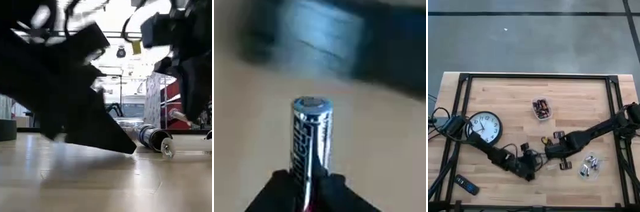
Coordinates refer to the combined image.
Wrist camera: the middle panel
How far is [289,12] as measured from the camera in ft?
0.463

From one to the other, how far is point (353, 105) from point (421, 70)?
2.7cm

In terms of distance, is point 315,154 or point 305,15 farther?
point 305,15

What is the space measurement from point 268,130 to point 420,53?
2.37 inches

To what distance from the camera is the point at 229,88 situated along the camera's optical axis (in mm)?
142

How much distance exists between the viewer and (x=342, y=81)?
0.150m

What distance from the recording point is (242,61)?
5.59 inches

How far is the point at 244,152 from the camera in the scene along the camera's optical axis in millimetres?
146

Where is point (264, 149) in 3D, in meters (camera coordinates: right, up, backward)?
(-0.021, -0.016, -0.147)

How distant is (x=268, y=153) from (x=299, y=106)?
0.054 meters

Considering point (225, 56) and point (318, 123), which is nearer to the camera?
point (318, 123)

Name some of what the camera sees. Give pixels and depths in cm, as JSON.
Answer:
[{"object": "battery", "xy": [310, 154], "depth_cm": 9.9}]

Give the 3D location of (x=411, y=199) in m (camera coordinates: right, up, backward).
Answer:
(0.035, -0.037, -0.161)

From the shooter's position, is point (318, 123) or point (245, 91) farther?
point (245, 91)

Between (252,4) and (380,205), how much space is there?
0.294 feet

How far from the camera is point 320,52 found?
0.144m

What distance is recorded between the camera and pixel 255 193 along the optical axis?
5.85 inches

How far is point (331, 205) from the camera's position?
84 mm
